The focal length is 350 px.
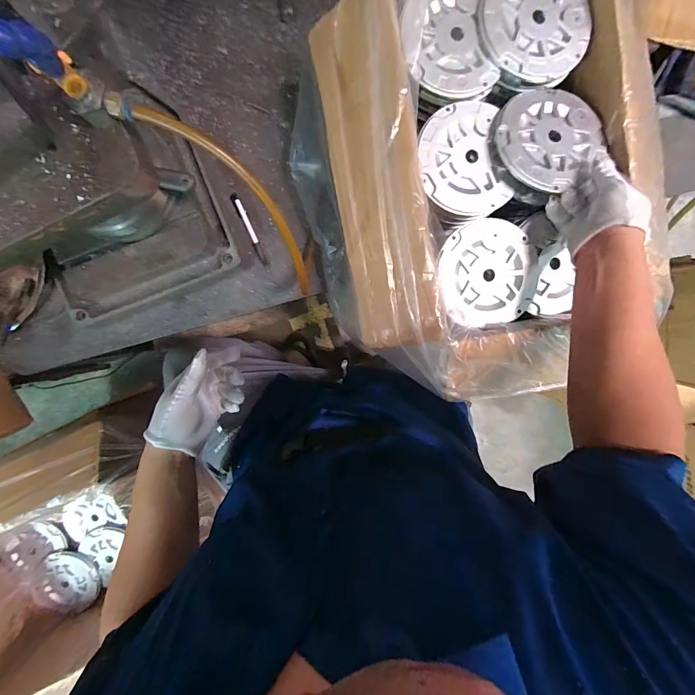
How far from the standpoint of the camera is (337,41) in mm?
430

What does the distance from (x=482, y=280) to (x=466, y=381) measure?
13.5 centimetres

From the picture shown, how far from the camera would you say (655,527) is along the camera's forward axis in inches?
8.90

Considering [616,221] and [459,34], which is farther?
[459,34]

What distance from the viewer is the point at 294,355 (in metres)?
1.01

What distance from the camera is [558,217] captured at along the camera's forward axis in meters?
0.43

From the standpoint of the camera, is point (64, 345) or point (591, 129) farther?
point (64, 345)

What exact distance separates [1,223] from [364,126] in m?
0.39

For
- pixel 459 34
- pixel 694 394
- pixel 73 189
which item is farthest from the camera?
pixel 694 394

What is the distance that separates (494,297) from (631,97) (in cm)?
26.7

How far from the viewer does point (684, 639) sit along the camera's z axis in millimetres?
168

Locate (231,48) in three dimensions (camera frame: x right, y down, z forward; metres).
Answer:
(-0.195, -0.503, 0.583)

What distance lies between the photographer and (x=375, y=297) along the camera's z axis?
471 mm

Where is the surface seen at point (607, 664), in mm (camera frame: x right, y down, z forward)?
(120, 146, 160)

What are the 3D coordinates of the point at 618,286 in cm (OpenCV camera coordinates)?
(27.6, -6.2, 35.2)

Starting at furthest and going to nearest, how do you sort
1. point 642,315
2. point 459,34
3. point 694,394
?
point 694,394, point 459,34, point 642,315

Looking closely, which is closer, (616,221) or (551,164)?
(616,221)

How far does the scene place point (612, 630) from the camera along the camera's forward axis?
0.17 m

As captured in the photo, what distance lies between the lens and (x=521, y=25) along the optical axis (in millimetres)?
406

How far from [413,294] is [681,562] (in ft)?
1.06

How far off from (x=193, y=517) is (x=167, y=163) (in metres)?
0.49

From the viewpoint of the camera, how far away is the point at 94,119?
11.49 inches

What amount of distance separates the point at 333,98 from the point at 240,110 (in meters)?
0.23
